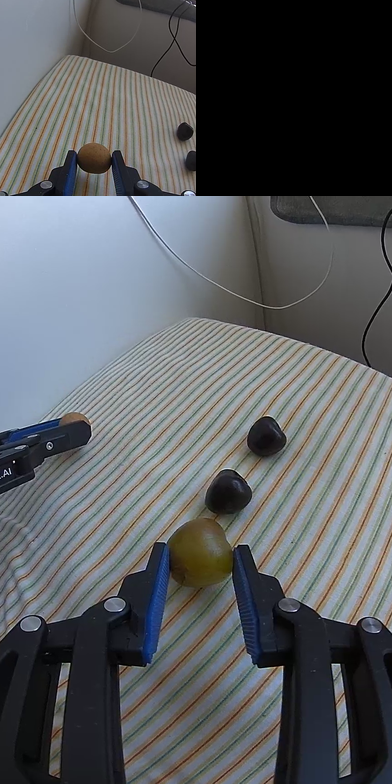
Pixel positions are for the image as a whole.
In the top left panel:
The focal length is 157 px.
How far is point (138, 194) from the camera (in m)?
0.074
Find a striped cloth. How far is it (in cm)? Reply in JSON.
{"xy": [97, 98], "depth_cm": 20.9}
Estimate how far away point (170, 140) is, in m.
0.185
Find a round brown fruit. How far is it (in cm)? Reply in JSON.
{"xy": [94, 161], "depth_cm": 11.4}
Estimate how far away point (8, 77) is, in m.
0.132
